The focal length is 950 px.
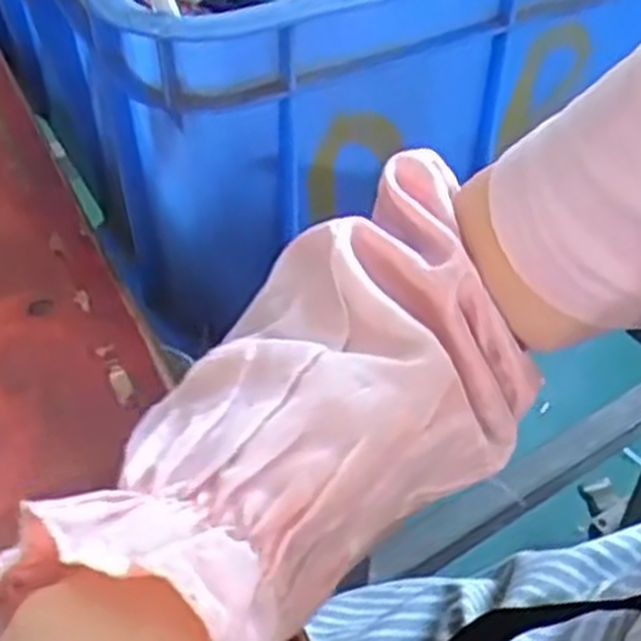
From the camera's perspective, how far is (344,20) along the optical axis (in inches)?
15.00

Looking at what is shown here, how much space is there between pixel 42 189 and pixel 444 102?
8.16 inches

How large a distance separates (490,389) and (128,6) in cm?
20.1

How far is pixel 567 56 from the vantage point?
1.614 ft

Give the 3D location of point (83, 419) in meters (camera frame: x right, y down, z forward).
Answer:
(-0.094, 0.039, 0.388)

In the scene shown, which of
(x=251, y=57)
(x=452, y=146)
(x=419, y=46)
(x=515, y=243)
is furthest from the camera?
(x=452, y=146)

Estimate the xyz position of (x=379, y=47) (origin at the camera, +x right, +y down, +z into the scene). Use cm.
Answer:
(2.6, -12.0, 41.2)

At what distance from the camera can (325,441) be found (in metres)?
0.262

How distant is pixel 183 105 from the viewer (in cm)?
38.3

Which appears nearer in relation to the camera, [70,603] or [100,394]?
[70,603]

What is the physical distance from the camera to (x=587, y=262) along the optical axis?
0.949 feet

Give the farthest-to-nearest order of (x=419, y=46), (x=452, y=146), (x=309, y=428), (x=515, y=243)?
(x=452, y=146) → (x=419, y=46) → (x=515, y=243) → (x=309, y=428)

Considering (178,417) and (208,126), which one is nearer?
(178,417)

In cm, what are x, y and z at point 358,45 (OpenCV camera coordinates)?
(1.7, -11.9, 40.2)

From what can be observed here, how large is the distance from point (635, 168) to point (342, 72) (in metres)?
0.174

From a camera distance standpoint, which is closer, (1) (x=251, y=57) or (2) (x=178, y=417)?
(2) (x=178, y=417)

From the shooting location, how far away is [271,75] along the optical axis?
0.392 m

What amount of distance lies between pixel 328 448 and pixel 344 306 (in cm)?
6.2

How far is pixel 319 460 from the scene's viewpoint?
25.9 cm

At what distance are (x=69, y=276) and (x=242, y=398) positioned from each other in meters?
0.195

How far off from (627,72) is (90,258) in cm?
27.0

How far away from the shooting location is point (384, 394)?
27.6cm

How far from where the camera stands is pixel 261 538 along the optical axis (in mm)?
247
